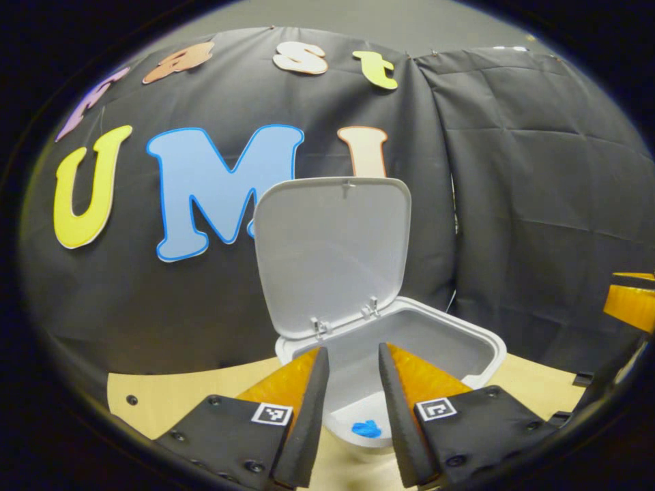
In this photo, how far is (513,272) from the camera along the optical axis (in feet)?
1.777

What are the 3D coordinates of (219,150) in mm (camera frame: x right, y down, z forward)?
(-252, -245, 414)

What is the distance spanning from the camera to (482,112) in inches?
19.38

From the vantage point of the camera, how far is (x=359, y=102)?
1.844 feet

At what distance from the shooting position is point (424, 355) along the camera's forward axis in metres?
0.275

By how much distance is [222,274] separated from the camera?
470mm

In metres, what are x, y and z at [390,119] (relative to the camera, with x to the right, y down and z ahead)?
(0.206, -0.495, 0.615)

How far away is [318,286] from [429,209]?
58.6cm

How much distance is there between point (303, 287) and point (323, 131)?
0.501m

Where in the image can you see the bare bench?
[183, 395]

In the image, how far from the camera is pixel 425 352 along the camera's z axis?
273 millimetres

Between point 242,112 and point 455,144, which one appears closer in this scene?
point 242,112

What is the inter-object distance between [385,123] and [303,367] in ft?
2.518

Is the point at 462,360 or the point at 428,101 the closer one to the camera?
the point at 462,360

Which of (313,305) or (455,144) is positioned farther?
(455,144)

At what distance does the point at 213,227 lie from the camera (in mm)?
442

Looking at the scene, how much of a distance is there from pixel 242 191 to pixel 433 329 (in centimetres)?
48.2

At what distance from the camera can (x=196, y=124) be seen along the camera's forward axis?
36.7cm
